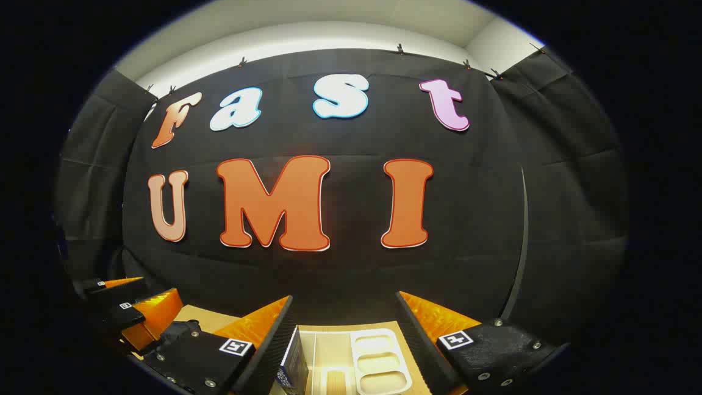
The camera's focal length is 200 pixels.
[INFO] the spot at pixel (441, 168) camera range: 584 mm
[INFO] depth of the spot at pixel (314, 217): 537 mm
[INFO] distance the spot at pixel (382, 241) to the spot at pixel (284, 239): 289 mm
[INFO] camera-to-spot at pixel (440, 173) distance: 583 mm
[INFO] lens-to-spot at pixel (382, 241) distance: 563 mm
